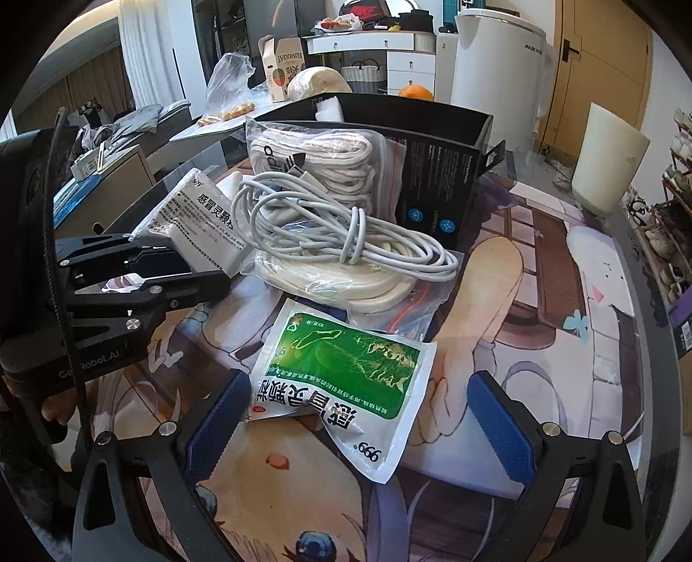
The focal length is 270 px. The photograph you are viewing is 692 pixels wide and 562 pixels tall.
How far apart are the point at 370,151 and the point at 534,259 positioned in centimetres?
14.0

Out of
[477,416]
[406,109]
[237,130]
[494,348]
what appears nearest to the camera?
[477,416]

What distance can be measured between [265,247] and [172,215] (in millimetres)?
71

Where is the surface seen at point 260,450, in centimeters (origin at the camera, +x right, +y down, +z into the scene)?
(-4.4, 6.8, 10.0)

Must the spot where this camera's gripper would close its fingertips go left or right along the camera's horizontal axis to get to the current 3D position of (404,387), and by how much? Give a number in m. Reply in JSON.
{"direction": "right", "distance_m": 0.018}

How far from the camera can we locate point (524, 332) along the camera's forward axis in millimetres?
130

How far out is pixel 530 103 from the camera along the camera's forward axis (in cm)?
24.0

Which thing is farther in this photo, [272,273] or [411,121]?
[411,121]

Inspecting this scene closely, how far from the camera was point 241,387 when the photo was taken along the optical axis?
97mm

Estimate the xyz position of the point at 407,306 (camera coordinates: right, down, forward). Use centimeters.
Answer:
(2.5, 0.4, 13.5)

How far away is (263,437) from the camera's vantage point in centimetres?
10.3

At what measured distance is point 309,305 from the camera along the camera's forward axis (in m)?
0.144

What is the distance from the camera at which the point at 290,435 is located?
10.5cm

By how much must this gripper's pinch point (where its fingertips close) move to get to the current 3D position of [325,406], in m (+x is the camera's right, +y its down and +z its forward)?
(-0.015, 0.006, -0.030)

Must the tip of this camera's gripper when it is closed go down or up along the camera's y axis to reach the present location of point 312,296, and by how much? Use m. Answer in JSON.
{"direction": "up", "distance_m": 0.038}

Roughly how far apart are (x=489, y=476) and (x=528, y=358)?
0.066 m

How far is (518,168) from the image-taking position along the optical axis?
26.4cm

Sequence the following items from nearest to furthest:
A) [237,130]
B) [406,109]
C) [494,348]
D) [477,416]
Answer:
1. [477,416]
2. [494,348]
3. [406,109]
4. [237,130]

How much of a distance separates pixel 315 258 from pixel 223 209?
0.082 metres

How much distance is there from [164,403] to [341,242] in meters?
0.133

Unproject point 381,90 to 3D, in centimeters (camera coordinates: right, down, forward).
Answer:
(17.4, -158.6, 154.7)

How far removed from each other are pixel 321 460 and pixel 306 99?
11.38 inches

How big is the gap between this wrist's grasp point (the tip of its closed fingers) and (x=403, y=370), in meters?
0.025

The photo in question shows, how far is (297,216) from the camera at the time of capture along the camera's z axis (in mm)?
131

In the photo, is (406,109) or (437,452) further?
(406,109)

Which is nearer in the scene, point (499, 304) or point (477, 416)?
point (477, 416)

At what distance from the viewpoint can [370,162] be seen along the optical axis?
12.2cm
